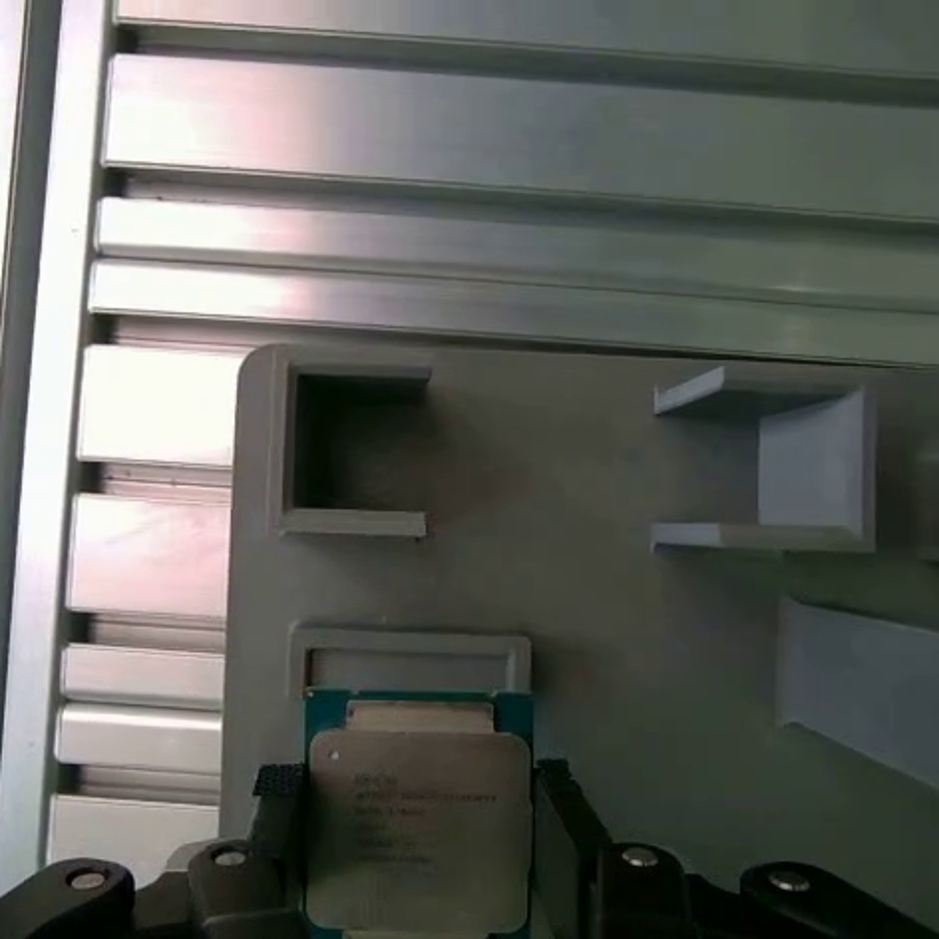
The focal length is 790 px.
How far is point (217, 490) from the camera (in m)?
0.210
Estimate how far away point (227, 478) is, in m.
0.210
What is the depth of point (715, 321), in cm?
21.0
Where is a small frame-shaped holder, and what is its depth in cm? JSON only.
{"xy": [818, 426], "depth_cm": 17.5}
